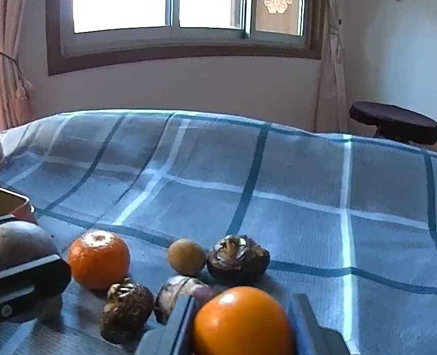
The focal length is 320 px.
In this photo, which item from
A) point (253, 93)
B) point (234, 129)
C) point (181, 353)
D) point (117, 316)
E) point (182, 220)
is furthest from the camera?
point (253, 93)

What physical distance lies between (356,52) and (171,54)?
1.628 meters

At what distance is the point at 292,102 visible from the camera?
2189 millimetres

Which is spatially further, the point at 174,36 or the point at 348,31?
the point at 348,31

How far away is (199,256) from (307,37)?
90.50 inches

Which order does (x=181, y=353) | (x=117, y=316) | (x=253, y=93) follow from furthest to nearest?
(x=253, y=93)
(x=117, y=316)
(x=181, y=353)

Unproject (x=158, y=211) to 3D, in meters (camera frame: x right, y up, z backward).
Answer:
(-0.059, -0.032, -0.308)

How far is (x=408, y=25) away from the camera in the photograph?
1.899 meters

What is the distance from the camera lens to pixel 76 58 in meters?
1.128

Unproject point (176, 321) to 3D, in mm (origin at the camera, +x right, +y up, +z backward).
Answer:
(-14, -45, -95)

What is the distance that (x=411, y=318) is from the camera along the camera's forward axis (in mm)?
181

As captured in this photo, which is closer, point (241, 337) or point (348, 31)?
point (241, 337)

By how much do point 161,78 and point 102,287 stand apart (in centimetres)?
135.7

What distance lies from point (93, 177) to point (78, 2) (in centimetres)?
114.3

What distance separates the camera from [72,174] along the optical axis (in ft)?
1.293

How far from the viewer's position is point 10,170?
40.4 cm

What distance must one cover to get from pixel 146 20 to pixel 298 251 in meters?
1.465

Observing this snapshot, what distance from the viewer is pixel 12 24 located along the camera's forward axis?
32.25 inches

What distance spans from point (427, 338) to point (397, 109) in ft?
7.108

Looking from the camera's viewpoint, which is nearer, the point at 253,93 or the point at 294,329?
the point at 294,329

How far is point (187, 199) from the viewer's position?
32.9 centimetres

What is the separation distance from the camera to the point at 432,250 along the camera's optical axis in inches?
10.07

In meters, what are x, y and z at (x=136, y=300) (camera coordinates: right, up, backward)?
(-0.047, -0.068, -0.166)
